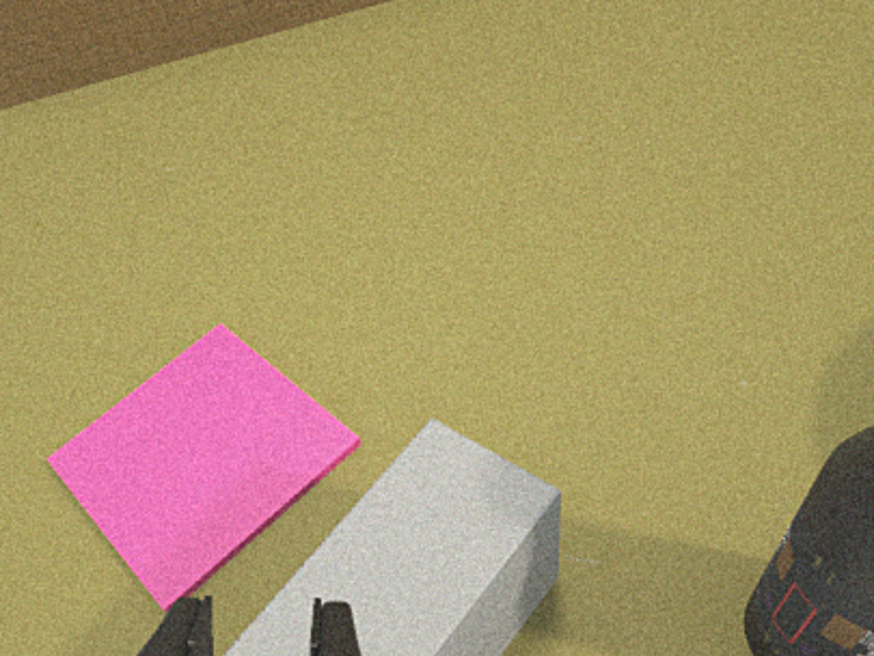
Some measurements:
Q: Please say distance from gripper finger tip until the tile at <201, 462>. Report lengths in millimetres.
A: The gap from the gripper tips to the tile at <201, 462> is around 201 mm.
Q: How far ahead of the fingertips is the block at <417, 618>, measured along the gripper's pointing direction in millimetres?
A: The forward offset of the block at <417, 618> from the gripper's fingertips along the tool axis is 71 mm.
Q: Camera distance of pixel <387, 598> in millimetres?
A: Relative to the camera, pixel <387, 598> sits at a depth of 210 mm.
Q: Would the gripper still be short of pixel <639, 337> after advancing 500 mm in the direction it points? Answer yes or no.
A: no
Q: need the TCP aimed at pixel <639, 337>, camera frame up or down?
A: For the jaws to point directly at pixel <639, 337>, the camera frame direction is up.
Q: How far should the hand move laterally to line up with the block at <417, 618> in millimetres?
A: Seen from the wrist camera, the block at <417, 618> is offset from the fingertips by 33 mm to the right.
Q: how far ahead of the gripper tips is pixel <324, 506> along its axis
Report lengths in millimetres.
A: For the fingertips to be even with pixel <324, 506>, the arm must advance 171 mm.
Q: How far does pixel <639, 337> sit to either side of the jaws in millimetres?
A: Measured sideways from the fingers, the position of pixel <639, 337> is 134 mm to the right.
